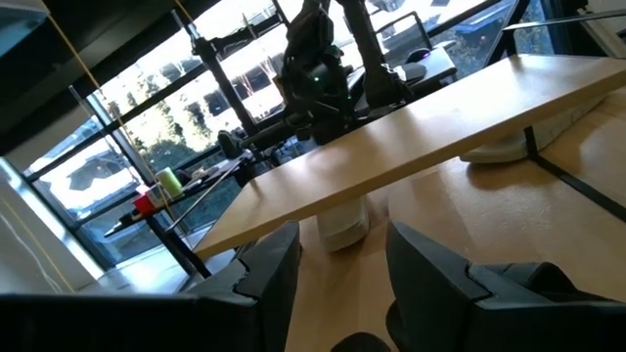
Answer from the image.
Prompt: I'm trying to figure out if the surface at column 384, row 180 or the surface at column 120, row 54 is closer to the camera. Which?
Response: the surface at column 384, row 180

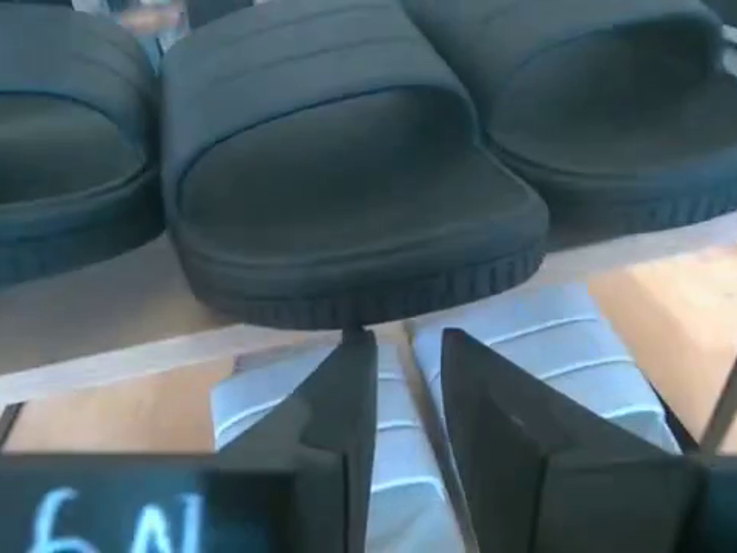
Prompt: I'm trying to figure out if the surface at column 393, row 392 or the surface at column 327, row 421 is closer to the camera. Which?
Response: the surface at column 327, row 421

